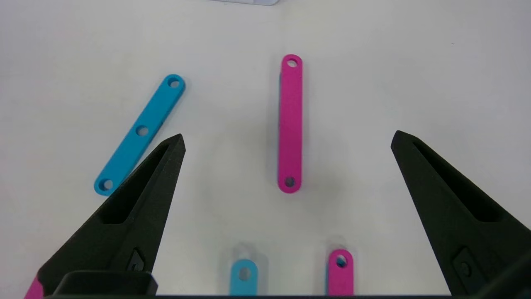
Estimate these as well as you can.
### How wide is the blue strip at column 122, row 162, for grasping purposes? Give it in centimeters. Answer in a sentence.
The physical width of the blue strip at column 122, row 162 comes out to 1.9 centimeters.

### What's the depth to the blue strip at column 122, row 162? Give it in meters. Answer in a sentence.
From the viewpoint of this photo, the blue strip at column 122, row 162 is 0.212 meters away.

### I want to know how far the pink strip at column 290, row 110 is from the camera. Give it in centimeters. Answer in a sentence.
The distance from the camera to the pink strip at column 290, row 110 is 23.8 centimeters.

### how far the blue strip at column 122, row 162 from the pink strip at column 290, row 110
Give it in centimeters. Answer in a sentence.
The actual distance between the blue strip at column 122, row 162 and the pink strip at column 290, row 110 is close to 14.4 centimeters.

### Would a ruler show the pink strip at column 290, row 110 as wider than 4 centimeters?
Nope.

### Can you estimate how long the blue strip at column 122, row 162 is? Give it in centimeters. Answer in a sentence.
The real-world length of the blue strip at column 122, row 162 comes to approximately 11.6 centimeters.

